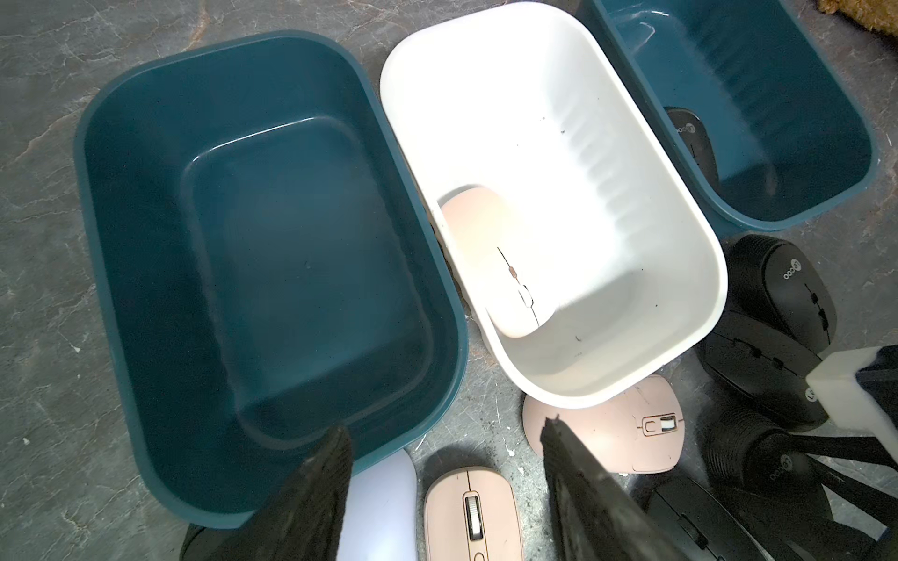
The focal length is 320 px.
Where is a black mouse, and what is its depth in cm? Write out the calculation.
Location: (753, 357)
Edges: (748, 402), (792, 339)
Size in the image = sqrt((792 - 748)**2 + (402 - 339)**2) = 77 px
Actual size ~ 5.4 cm
Distance = focal length * actual size / size in the image = 320 * 5.4 / 77 = 22.4 cm
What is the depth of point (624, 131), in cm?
22.3
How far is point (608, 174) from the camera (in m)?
0.248
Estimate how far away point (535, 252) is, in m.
0.228
